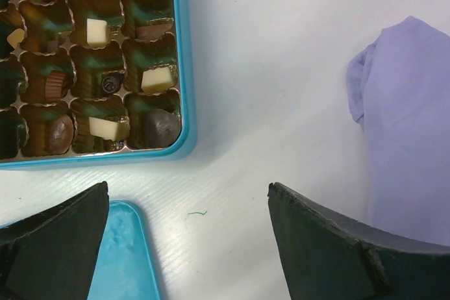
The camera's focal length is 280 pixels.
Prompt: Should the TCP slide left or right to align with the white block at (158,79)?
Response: Left

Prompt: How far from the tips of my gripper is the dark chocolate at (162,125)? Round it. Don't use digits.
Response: Ten centimetres

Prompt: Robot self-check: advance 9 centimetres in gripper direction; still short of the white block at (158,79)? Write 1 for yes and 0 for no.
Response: 1

